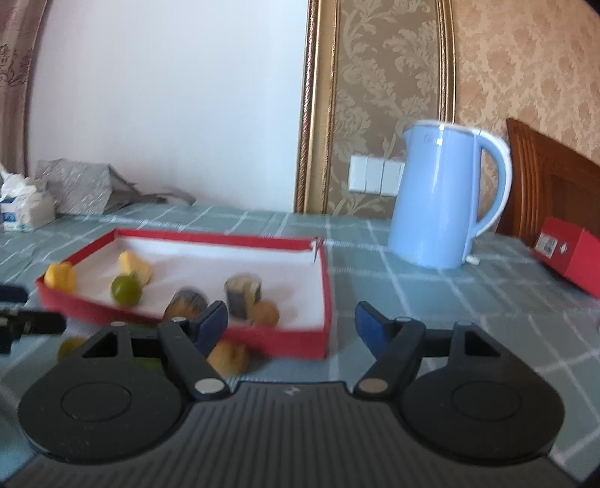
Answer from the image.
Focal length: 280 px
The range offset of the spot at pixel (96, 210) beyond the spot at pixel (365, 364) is 30.5 cm.
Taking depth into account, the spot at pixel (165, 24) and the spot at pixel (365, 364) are 103.7 cm apart.
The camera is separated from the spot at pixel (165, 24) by 65.2 cm.
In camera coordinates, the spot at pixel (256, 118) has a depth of 74.5 cm.
